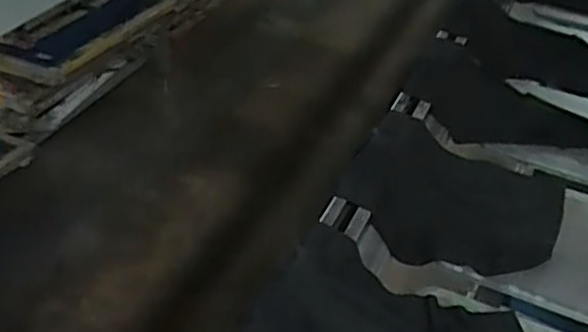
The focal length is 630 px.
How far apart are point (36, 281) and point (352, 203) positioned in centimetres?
106.3

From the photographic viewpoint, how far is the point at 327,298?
565 millimetres

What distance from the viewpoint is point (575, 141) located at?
0.78 meters

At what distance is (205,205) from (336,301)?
108.5 cm

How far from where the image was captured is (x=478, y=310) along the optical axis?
0.60 m

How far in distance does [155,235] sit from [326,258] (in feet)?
3.44

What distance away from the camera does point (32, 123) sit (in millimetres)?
1616

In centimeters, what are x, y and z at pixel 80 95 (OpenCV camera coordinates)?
(-54.3, -17.8, 160.0)

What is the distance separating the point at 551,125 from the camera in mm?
789

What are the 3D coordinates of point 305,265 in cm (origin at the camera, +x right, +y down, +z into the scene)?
(1.0, 9.2, 58.1)

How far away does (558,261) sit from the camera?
2.091ft

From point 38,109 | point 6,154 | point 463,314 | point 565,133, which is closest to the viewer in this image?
point 463,314

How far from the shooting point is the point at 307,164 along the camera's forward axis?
1511 mm

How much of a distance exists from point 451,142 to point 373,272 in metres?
0.22

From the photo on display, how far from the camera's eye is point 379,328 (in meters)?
0.56

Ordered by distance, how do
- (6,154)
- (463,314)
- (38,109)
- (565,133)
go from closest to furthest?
(463,314), (565,133), (6,154), (38,109)

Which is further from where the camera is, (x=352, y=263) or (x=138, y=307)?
(x=138, y=307)

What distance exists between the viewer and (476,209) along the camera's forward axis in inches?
26.54

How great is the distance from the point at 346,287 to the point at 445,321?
9.7 cm

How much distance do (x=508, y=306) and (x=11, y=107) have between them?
140.8 cm

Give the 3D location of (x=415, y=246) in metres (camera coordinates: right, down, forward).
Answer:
(0.124, 0.082, 0.644)

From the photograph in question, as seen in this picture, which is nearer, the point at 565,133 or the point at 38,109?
the point at 565,133

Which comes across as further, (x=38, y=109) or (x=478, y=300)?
(x=38, y=109)
